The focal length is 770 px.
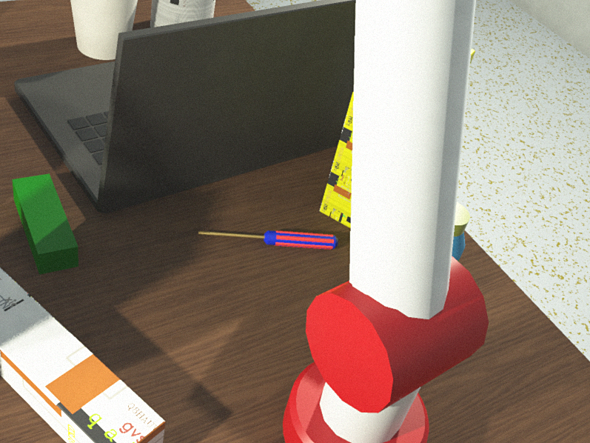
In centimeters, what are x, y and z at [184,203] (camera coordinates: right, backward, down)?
(-10.3, -71.3, -1.7)

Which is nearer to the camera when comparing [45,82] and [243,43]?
[243,43]

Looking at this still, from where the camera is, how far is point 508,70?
2.759m

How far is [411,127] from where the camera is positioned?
386mm

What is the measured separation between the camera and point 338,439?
518mm

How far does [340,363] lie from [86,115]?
422mm

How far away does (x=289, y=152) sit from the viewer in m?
0.776

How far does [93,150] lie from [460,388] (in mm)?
397

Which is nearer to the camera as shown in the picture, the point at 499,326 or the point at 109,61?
the point at 499,326

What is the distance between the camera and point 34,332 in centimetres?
53.5

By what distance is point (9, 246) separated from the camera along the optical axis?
0.635 m

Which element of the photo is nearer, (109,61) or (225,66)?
(225,66)

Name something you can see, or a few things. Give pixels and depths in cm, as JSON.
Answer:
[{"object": "block", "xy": [45, 224], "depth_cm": 62.8}, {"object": "laptop", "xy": [200, 101], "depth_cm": 63.1}, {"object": "screwdriver", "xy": [289, 238], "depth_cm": 68.6}]

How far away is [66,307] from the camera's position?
23.64 inches

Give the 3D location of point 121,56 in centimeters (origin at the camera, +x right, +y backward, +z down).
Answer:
(-12.4, -54.3, -11.7)

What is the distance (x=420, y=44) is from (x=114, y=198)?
1.248 ft

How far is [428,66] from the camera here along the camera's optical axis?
1.216ft

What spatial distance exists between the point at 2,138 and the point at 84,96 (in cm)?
9.5
